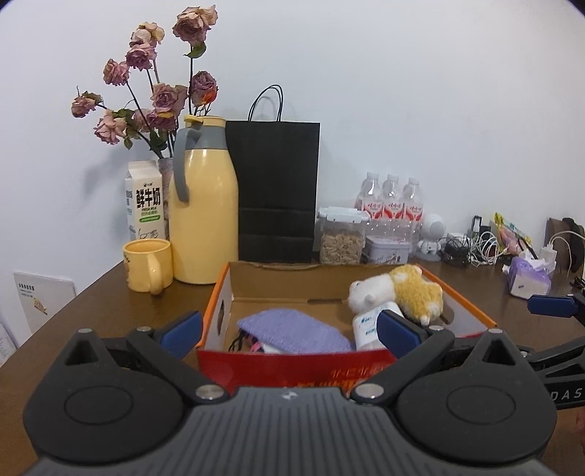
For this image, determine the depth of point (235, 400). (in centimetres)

I'd estimate 5.6 centimetres.

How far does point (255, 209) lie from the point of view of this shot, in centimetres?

60.3 centimetres.

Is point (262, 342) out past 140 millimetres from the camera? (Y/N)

Y

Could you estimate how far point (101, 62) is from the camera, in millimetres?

549 millimetres, roughly.

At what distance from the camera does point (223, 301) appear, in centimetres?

The depth is 34.3 centimetres.

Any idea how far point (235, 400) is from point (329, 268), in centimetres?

~38.7 centimetres

